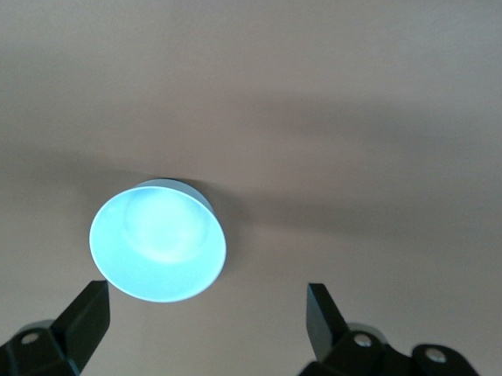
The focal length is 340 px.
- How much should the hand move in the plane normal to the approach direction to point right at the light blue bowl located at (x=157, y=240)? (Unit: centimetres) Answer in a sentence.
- The gripper should go 6.4 cm to the left and 3.5 cm down.
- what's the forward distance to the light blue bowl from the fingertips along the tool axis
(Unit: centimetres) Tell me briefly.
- Roughly 17.8 cm ahead of the tips.
